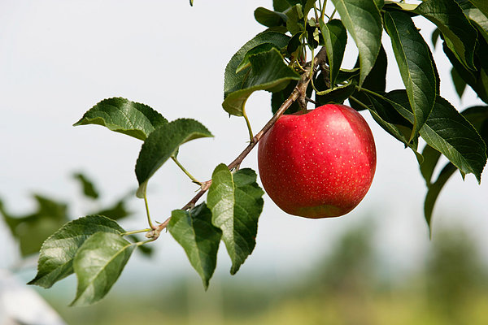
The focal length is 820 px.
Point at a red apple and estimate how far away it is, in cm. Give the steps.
Location: (318, 162)
Endpoints: (264, 188), (372, 134)
Apparent size = sqrt((372 - 264)^2 + (188 - 134)^2) = 121 px
Physical size ≈ 8.7 cm
Distance from the camera = focal length * physical size / apparent size = 820 * 8.7 / 121 = 59.0 cm
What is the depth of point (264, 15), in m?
0.62
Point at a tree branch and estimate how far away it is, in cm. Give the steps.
Location: (258, 136)
Endpoints: (157, 237), (326, 54)
Apparent size = sqrt((326 - 157)^2 + (237 - 54)^2) = 249 px
Physical size ≈ 16.8 cm
Distance from the camera = focal length * physical size / apparent size = 820 * 16.8 / 249 = 55.3 cm
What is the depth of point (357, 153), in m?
0.60
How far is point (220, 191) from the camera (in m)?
0.49
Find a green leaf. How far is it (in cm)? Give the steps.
Location: (412, 66)
Endpoints: (399, 12), (424, 123)
Apparent size = sqrt((424 - 399)^2 + (123 - 12)^2) = 114 px
Physical size ≈ 7.3 cm
Distance from the camera = focal length * physical size / apparent size = 820 * 7.3 / 114 = 52.5 cm
